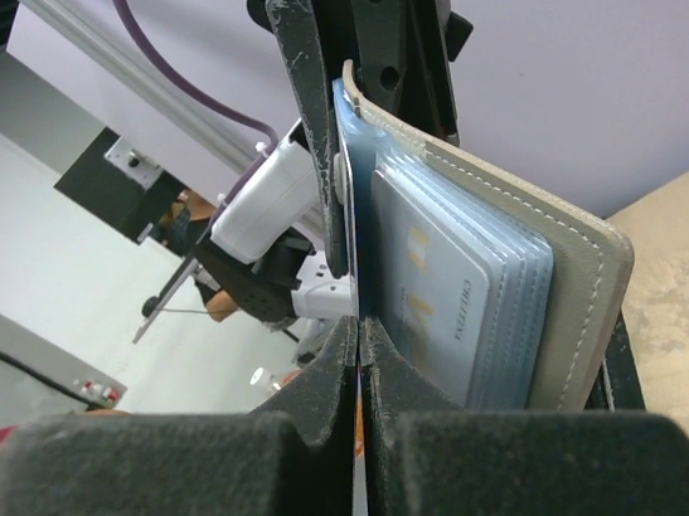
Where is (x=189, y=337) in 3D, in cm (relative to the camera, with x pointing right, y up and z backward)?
(-90.5, -46.8, -291.0)

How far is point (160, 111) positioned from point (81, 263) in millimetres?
2386

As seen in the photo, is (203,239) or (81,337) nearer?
(203,239)

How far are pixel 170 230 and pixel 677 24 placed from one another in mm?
3020

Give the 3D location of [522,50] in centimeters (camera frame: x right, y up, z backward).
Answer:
(21.2, 24.7, -58.3)

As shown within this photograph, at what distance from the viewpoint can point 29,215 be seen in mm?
2762

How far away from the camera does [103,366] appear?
8.669 ft

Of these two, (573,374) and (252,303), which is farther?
(252,303)

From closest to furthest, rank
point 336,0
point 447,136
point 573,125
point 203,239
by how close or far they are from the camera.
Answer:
point 336,0 < point 447,136 < point 203,239 < point 573,125

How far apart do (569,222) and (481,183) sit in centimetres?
2.4

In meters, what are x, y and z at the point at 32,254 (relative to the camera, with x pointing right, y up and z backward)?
(-1.677, 0.016, -2.691)

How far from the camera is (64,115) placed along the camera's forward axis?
3.112m

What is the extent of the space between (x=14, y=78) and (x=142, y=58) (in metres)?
2.992

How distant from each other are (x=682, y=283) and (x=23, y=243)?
3.018m

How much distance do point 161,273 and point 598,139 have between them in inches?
109.17

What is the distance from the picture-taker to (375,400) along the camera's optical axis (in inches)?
3.24

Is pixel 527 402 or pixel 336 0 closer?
pixel 527 402

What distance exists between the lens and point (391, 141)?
14.2 cm

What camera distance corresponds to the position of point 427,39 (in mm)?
229

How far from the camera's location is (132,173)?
120.3 centimetres

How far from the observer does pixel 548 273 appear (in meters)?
0.098

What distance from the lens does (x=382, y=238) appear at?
0.504 ft

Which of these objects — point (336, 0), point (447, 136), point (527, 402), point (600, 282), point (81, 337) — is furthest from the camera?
point (81, 337)
